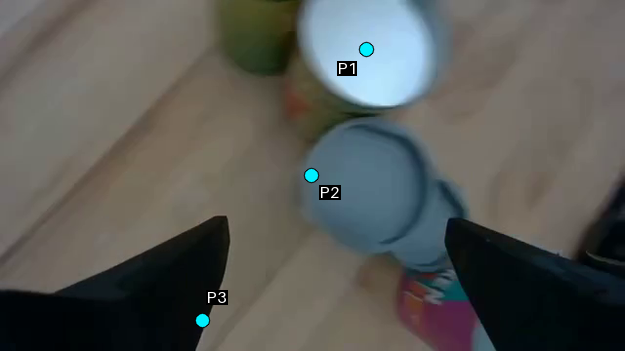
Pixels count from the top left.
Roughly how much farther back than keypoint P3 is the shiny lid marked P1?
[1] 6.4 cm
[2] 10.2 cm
[1] 6.4 cm
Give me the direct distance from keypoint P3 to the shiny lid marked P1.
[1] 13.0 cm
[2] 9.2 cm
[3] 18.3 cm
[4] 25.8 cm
[1] 13.0 cm
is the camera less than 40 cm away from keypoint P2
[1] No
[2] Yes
[2] Yes
